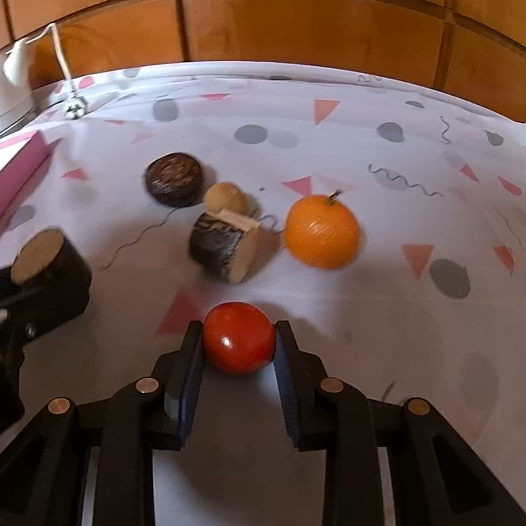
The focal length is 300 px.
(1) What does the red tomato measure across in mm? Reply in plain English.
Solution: To grasp the red tomato, the gripper must open about 27 mm.
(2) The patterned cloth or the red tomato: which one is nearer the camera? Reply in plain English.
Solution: Between the red tomato and the patterned cloth, the nearer to the camera turns out to be the red tomato.
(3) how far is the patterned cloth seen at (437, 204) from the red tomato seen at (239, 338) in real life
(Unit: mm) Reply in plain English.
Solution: Taking depth into account, the red tomato and the patterned cloth are 184 mm apart.
